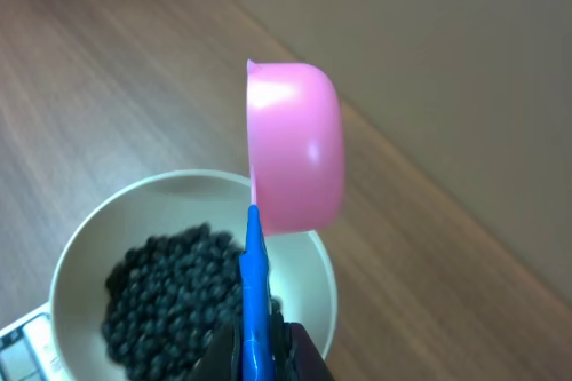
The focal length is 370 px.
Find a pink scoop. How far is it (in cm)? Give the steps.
Position in the image: (293, 104)
Edge pixels: (248, 148), (342, 142)
Apparent size = √((342 - 248)² + (148 - 142)²) = 94 px
Real size ≈ 3.3 cm
Depth = focal length · real size / apparent size = 370 · 3.3 / 94 = 13.0 cm
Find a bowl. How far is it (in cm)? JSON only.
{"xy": [185, 198], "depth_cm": 27.7}
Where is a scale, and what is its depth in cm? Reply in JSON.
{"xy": [13, 376], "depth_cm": 25.1}
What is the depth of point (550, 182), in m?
0.350
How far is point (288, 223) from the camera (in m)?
0.137
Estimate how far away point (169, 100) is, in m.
0.447
